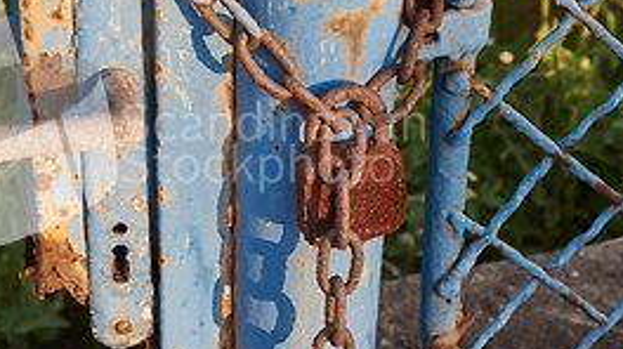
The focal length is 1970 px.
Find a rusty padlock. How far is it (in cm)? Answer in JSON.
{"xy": [364, 189], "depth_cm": 87.1}
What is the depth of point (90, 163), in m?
0.898
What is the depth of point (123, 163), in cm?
91.0
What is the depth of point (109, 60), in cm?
88.3
